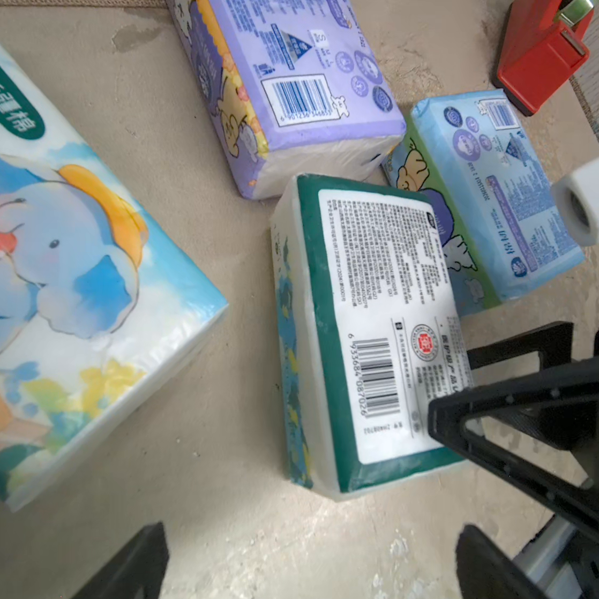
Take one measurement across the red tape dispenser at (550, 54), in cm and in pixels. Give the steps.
True size ≈ 7.7 cm
Edge pixels: (501, 42), (583, 62)
Size in pixels = sqrt((583 - 501)^2 + (62 - 42)^2) = 84 px
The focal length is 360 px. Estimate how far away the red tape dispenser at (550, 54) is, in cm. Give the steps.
Depth = focal length * true size / size in pixels = 360 * 7.7 / 84 = 33.0 cm
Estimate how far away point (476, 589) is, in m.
0.083
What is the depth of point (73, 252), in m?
0.115
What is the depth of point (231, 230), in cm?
19.9
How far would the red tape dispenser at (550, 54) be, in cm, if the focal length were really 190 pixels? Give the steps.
Depth = focal length * true size / size in pixels = 190 * 7.7 / 84 = 17.4 cm
